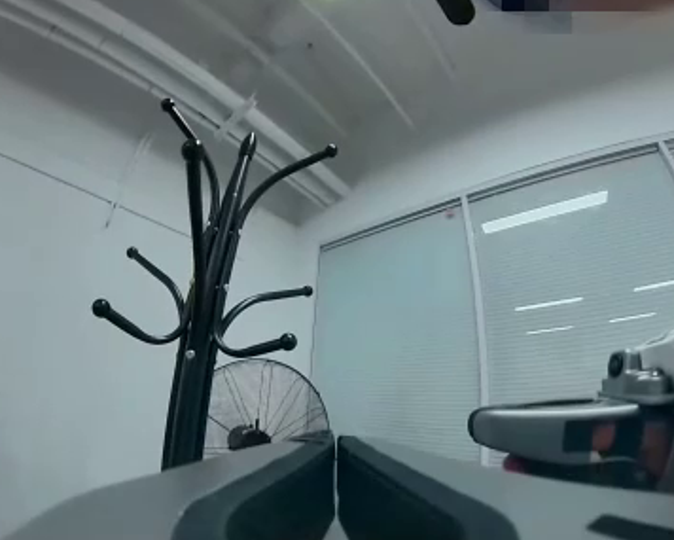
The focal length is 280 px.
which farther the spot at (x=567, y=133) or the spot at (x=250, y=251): the spot at (x=250, y=251)
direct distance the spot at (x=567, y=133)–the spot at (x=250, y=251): 2.1 meters
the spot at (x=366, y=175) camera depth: 2.1 meters
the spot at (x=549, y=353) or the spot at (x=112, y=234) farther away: the spot at (x=112, y=234)
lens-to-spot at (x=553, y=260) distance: 1.1 meters
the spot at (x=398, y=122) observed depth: 2.1 meters
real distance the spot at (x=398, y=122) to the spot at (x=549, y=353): 1.9 meters
